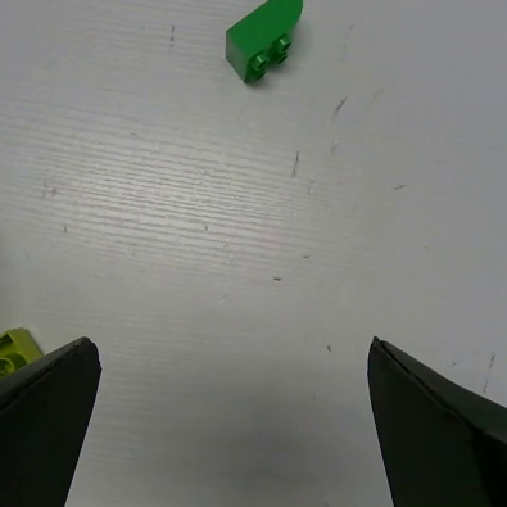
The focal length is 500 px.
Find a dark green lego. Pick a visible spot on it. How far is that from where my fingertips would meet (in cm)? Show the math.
Where the fingertips would meet: pixel (231, 352), depth: about 14.9 cm
Dark green lego: pixel (259, 41), depth: about 26.6 cm
Ahead = object depth - fingertip depth = 26.6 - 14.9 = 11.7 cm
Right of the fingertips: about 1.0 cm
Down from the fingertips: about -15.2 cm
Straight-line distance = sqrt(ahead^2 + right^2 + down^2) = sqrt(11.7^2 + 1.0^2 + (-15.2)^2) = 19.2 cm
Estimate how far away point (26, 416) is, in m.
0.10
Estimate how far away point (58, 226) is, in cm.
29.2
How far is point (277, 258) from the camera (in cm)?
30.0
